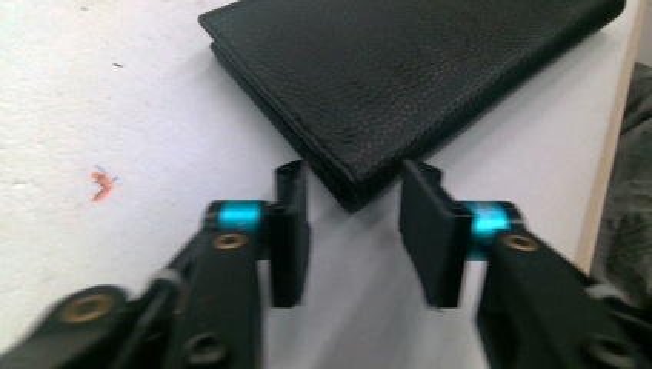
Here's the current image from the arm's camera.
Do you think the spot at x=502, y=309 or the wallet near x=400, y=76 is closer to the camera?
The spot at x=502, y=309

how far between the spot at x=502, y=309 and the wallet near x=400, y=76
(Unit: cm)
8.9 cm

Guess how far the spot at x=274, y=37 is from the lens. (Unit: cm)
13.1 cm

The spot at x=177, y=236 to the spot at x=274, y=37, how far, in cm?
8.3 cm

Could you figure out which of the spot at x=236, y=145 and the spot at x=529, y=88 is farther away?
The spot at x=529, y=88

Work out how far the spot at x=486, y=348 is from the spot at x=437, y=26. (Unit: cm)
12.4 cm

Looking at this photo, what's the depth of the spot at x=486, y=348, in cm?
7.3 cm

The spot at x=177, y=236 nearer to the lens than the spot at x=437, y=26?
Yes

